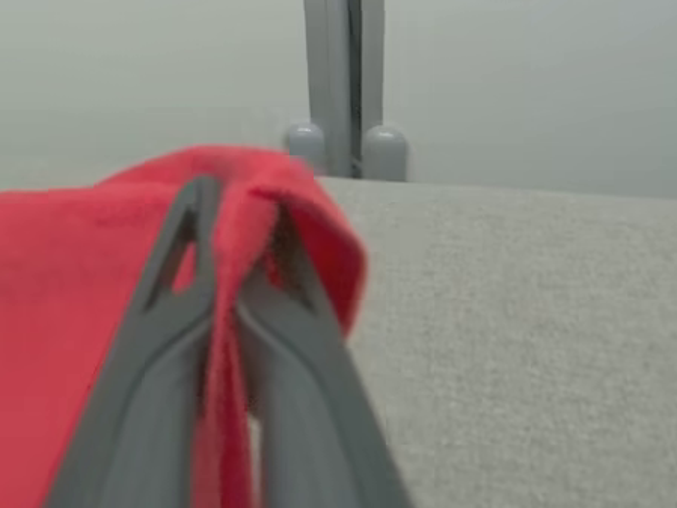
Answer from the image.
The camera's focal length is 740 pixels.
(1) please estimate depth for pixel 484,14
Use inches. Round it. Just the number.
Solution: 22
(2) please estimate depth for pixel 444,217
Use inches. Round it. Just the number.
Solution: 13
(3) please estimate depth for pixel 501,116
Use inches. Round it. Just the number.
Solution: 24
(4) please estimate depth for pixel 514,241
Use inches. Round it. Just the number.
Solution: 13
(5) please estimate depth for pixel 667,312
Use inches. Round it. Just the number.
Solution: 11
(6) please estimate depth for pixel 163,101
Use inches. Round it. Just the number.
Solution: 26
